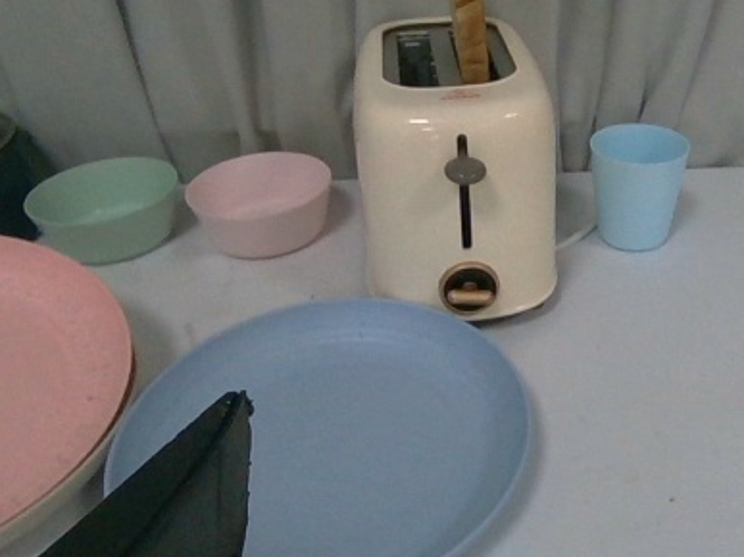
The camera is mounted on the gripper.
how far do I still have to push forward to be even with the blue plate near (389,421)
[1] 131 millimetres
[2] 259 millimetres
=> [2] 259 millimetres
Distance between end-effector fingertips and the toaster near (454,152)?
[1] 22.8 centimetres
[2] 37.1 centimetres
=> [2] 37.1 centimetres
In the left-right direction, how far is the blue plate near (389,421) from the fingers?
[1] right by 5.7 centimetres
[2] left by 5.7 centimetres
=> [2] left by 5.7 centimetres
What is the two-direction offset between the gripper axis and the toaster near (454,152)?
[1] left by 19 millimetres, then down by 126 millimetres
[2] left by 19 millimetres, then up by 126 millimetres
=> [1] left by 19 millimetres, then down by 126 millimetres
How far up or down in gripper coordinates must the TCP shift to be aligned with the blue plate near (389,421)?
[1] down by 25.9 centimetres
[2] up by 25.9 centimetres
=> [1] down by 25.9 centimetres
